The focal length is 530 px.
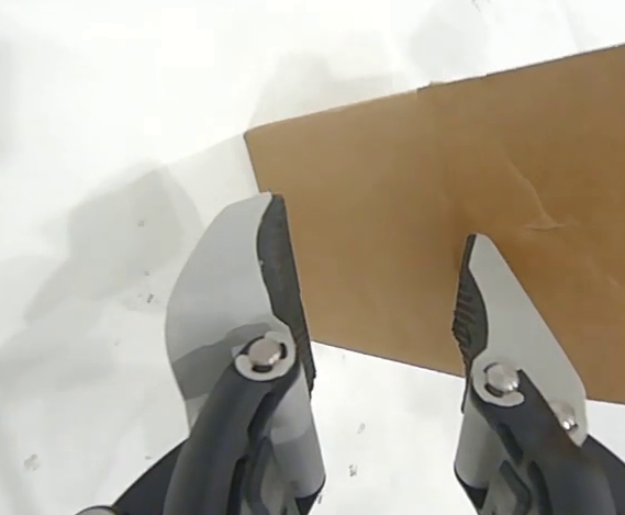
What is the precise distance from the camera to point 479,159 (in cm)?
12.0

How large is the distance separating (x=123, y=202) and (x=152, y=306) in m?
0.032

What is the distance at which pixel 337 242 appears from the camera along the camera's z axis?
0.528 feet

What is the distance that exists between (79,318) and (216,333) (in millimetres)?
73

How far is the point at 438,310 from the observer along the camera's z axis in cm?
14.5

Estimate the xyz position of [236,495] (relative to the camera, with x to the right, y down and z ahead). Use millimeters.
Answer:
(-10, 33, 74)

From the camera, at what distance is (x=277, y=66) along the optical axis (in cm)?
18.9

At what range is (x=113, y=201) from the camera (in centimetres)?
15.8

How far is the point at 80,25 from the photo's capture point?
0.150 meters

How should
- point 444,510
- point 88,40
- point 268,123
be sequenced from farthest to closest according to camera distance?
1. point 444,510
2. point 268,123
3. point 88,40

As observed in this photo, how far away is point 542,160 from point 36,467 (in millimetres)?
151

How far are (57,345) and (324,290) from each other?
3.03 inches

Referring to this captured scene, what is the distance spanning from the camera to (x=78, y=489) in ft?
0.514

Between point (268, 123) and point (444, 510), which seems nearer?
point (268, 123)

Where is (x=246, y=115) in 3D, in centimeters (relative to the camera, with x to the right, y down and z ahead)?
(-2.2, -4.8, 18.3)

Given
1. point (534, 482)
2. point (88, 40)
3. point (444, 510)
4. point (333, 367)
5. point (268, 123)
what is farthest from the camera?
point (444, 510)

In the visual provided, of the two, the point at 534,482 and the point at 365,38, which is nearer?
the point at 534,482

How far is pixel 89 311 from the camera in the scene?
0.156m

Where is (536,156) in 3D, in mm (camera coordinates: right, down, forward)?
(49, -22, 110)

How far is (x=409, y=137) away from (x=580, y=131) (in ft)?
0.140

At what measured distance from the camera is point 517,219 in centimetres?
11.8

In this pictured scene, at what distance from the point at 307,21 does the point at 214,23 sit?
39 mm
